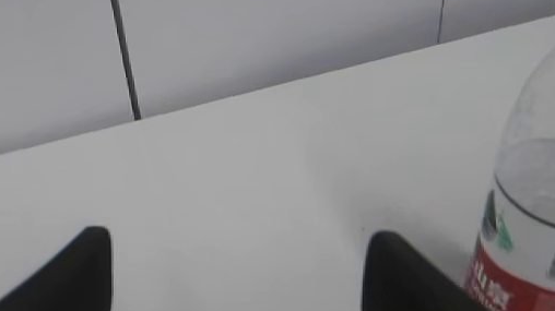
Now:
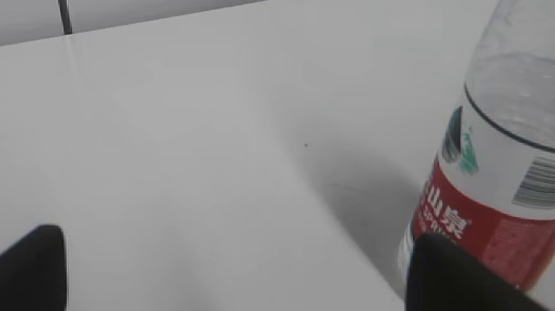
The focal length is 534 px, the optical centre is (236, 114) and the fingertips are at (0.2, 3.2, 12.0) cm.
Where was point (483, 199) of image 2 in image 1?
[521, 274]
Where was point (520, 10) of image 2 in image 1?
[540, 102]
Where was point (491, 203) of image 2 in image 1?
[528, 278]
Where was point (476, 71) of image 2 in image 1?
[503, 159]
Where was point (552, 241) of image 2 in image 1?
out of view
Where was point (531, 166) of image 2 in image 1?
out of view
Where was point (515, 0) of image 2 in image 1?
[533, 96]
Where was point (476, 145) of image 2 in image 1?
[509, 226]
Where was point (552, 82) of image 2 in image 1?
out of view
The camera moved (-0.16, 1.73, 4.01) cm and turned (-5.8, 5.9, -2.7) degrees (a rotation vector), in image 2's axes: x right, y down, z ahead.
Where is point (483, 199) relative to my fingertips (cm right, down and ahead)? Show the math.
Same point in image 1: (521, 274)
Lens distortion: small
Corrected for the turn = (521, 274) rotated by (5.8, -5.9, 2.7) degrees = (442, 222)
Parallax in x = 442 − 483 = -41 px
Pixels from centre = 442 − 236 = 206 px
Depth = (focal length × move right − pixels from centre × move ahead) / parallax = (534 × (-0.16) − 206 × 4.01) / (-41) = (-85.44 − 826.06) / (-41) = -911.5 / (-41) = 22.2 cm
Right of the camera = (x − centre x) × depth / focal length = (483 − 236) × 22.2 / 534 = 10.3 cm
Down from the camera = (y − centre y) × depth / focal length = (199 − 114) × 22.2 / 534 = 3.5 cm
Offset = (right, down, depth) − fingertips = (10.3, 3.5, 22.2) − (0.2, 3.2, 12.0) = (10.1, 0.3, 10.2) cm
Would closing now pinch that exact spot? no
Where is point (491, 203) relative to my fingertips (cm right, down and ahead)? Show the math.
Same point in image 1: (528, 278)
Lens distortion: small
Corrected for the turn = (528, 278) rotated by (5.8, -5.9, 2.7) degrees = (448, 225)
Parallax in x = 448 − 491 = -43 px
Pixels from centre = 448 − 236 = 212 px
Depth = (focal length × move right − pixels from centre × move ahead) / parallax = (534 × (-0.16) − 212 × 4.01) / (-43) = (-85.44 − 850.12) / (-43) = -935.56 / (-43) = 21.8 cm
Right of the camera ≈ 10.2 cm
Down from the camera ≈ 3.6 cm
Offset = (right, down, depth) − fingertips = (10.2, 3.6, 21.8) − (0.2, 3.2, 12.0) = (10.0, 0.4, 9.8) cm
Would closing now pinch that exact spot? no
